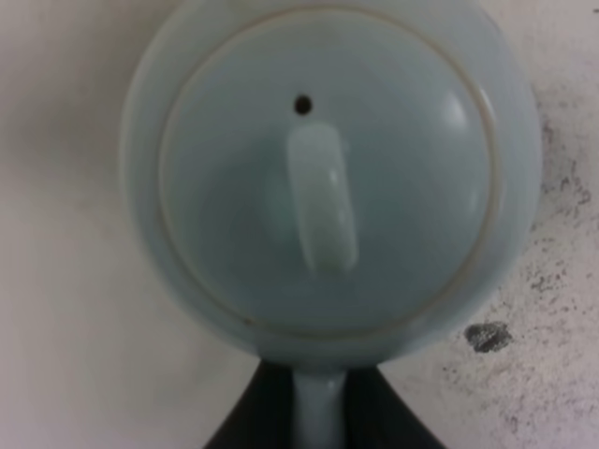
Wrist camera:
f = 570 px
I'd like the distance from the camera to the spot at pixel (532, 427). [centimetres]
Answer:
16.1 centimetres.
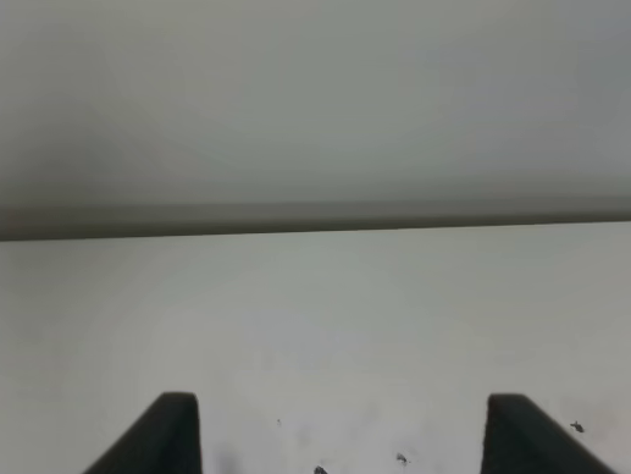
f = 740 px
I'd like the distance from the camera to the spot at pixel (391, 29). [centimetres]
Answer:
50.3 centimetres.
